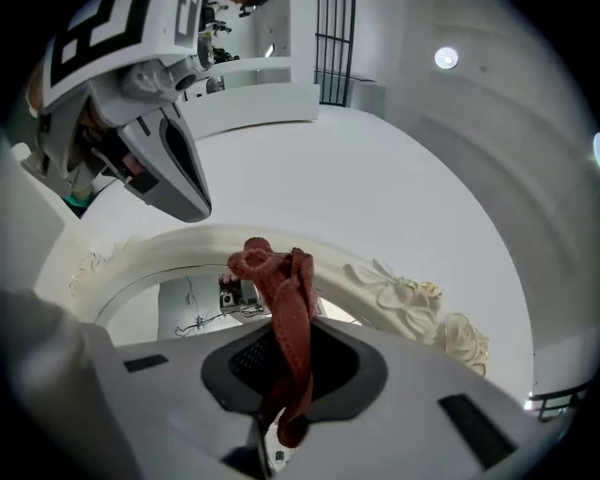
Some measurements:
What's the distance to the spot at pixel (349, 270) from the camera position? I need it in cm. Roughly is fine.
14 cm, roughly.
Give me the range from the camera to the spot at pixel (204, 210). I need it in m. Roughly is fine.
The spot at pixel (204, 210) sits about 0.11 m away.
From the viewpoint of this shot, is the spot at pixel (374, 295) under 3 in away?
No.
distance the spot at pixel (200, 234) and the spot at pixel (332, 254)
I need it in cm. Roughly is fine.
It comes to 17 cm.
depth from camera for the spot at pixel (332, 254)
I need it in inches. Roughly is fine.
6 in or so.
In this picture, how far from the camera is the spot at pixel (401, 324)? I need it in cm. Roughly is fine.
Around 11 cm.
